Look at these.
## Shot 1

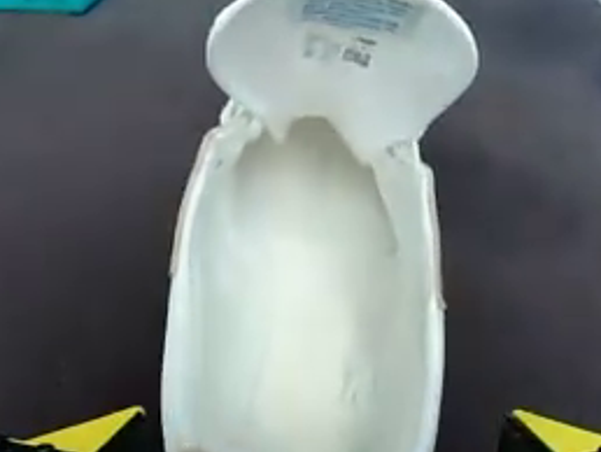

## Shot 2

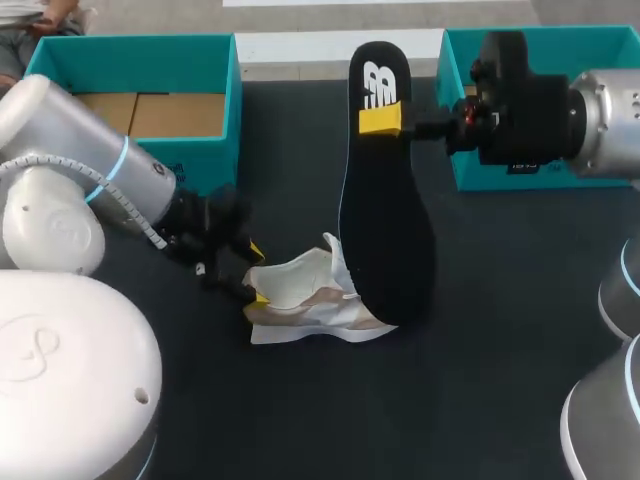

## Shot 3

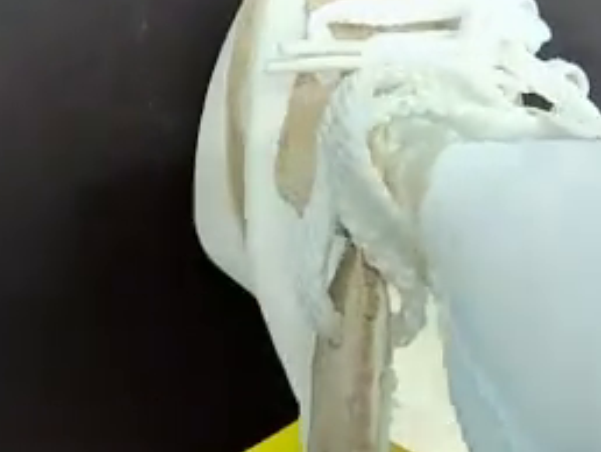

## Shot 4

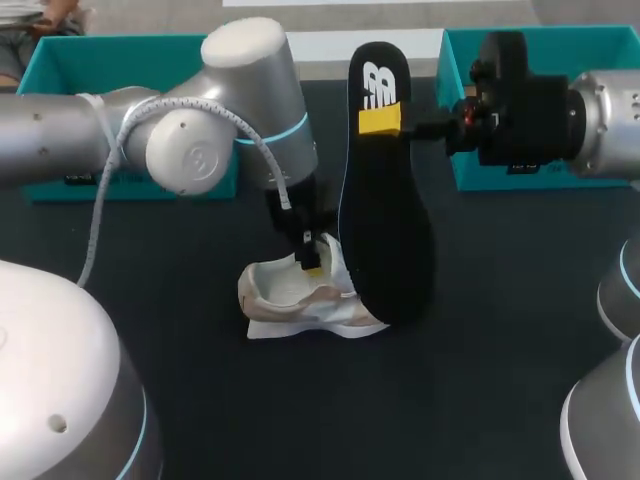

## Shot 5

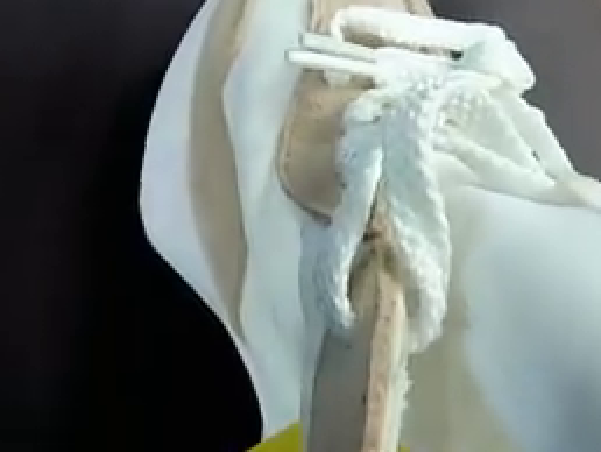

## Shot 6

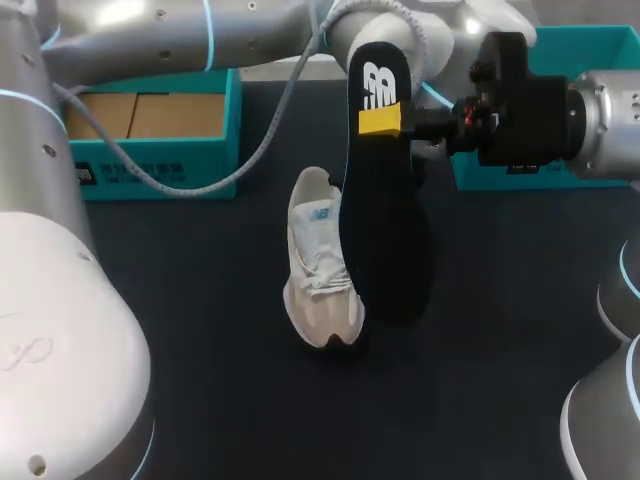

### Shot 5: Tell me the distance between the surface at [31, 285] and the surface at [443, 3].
12.9 inches

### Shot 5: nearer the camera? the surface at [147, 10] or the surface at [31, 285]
the surface at [31, 285]

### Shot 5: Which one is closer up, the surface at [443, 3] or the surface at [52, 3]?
the surface at [52, 3]

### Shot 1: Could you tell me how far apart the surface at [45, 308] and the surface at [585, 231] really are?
13.5 inches

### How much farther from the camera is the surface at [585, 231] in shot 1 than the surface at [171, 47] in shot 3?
5.0 inches

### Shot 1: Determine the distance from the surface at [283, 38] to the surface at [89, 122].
9.0 inches

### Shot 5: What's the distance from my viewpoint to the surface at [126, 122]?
8.1 inches

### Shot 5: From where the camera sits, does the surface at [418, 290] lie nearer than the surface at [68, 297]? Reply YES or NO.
YES

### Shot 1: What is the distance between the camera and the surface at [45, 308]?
8.9 inches

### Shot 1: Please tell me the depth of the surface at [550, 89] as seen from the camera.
16.5 inches

